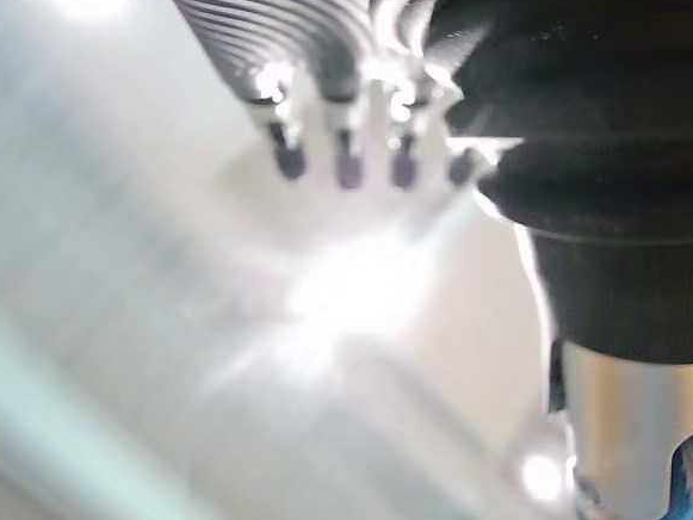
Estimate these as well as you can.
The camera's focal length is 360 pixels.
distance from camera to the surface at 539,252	91 mm
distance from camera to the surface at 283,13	81 mm
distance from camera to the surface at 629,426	102 mm
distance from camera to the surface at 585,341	97 mm
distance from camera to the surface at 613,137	59 mm
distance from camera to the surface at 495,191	77 mm
